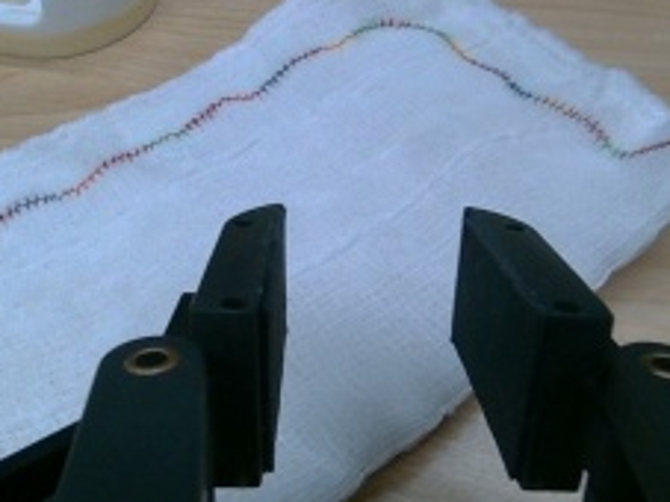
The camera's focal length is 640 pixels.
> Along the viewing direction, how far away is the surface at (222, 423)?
~77 mm.
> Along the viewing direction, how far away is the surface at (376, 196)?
~185 mm.
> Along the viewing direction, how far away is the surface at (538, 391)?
~77 mm.
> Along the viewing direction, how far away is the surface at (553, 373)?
~76 mm.
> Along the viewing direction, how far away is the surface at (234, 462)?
~78 mm.
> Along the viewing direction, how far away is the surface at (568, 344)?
~75 mm.
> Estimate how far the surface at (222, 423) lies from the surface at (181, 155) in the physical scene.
~140 mm.
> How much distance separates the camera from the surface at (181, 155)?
~202 mm.
